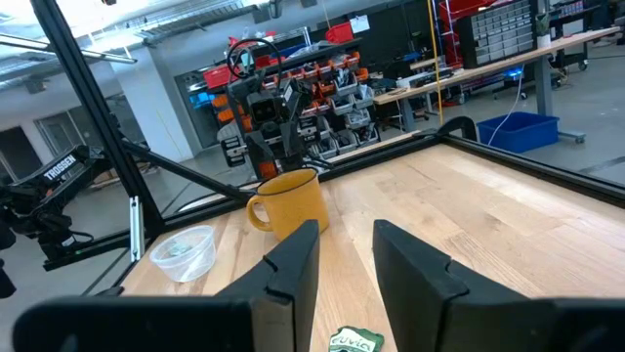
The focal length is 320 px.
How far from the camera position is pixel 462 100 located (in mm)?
4703

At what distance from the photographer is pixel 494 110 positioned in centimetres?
370.4

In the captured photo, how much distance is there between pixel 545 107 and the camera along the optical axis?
2.712m

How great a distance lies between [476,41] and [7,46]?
4952 mm

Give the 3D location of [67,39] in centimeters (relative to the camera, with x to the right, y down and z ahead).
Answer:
(-48.4, -27.2, 61.5)

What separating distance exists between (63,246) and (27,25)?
425.1cm

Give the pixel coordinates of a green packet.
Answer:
(354, 341)

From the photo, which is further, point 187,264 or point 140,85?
point 140,85

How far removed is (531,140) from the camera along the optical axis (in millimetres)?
2548

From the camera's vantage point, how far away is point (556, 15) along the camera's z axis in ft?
13.990

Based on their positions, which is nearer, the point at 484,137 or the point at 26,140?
the point at 484,137

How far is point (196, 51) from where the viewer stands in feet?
16.745

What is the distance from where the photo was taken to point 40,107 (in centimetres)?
466.3

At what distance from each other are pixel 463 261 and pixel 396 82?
247.3 centimetres

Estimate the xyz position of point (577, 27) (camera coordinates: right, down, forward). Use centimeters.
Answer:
(366.9, -208.9, 436.4)

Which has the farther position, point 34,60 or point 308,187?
point 34,60

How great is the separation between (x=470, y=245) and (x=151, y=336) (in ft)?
1.339

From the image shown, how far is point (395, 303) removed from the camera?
8.4cm
